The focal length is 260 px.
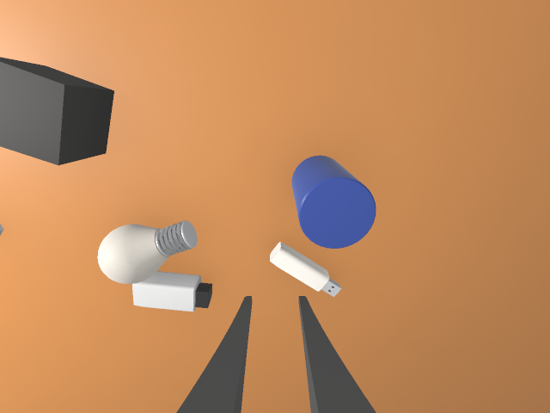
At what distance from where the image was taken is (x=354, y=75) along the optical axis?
137 mm

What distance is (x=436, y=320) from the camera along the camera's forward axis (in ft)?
0.632

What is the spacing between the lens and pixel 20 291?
0.608ft

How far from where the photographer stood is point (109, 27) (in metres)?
0.130

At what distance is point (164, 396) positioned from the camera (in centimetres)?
22.1

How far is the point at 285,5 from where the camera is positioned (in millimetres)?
127

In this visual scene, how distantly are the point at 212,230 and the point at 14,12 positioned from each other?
0.479 ft

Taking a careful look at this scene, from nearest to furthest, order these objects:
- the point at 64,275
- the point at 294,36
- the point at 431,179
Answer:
the point at 294,36, the point at 431,179, the point at 64,275

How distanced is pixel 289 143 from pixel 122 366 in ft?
0.714

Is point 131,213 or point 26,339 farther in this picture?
point 26,339

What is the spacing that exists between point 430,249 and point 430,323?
6.3 cm

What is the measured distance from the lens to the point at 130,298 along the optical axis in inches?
7.36

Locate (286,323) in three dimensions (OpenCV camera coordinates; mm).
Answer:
(9, 87, 194)

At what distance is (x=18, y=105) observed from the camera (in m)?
0.110

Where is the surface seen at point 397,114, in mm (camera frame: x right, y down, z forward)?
(67, -51, 144)

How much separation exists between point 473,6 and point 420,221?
4.44 inches

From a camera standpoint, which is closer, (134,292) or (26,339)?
(134,292)

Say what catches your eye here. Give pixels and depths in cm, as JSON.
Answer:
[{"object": "plug", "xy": [303, 269], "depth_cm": 16.4}, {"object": "cylinder", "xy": [332, 203], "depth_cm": 10.5}, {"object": "bulb", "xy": [143, 249], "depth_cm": 14.2}, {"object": "block", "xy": [51, 113], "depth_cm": 11.1}]
